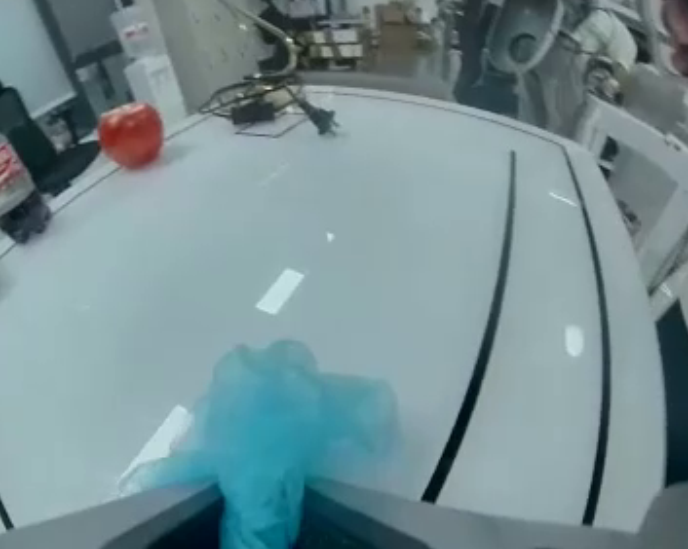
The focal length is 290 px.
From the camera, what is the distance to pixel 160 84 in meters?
2.053

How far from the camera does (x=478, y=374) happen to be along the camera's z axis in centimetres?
13.4

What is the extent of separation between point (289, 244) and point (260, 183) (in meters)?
0.091

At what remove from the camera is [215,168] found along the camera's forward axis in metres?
0.279

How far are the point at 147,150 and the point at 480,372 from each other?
1.237ft

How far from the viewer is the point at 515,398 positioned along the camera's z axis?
127 mm

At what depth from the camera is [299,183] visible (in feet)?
0.819

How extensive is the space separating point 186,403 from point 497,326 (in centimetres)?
16.0

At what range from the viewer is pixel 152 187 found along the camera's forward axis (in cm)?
25.8

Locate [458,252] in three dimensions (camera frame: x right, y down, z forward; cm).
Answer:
(7.3, -1.5, 19.5)

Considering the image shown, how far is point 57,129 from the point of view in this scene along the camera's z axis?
1.726 meters

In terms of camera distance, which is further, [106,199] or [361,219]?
[106,199]

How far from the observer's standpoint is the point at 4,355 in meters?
0.110

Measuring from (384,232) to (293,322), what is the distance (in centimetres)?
9.3

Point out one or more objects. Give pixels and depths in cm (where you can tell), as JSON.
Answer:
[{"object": "trash", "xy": [275, 417]}, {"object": "table", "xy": [400, 224], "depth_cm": 21.1}, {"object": "apple", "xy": [127, 133], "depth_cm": 26.2}]

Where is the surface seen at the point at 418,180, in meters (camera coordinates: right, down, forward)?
(0.064, -0.080, 0.261)

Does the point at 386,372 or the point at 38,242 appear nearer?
the point at 386,372

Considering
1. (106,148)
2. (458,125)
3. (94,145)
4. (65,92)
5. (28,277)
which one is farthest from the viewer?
(65,92)
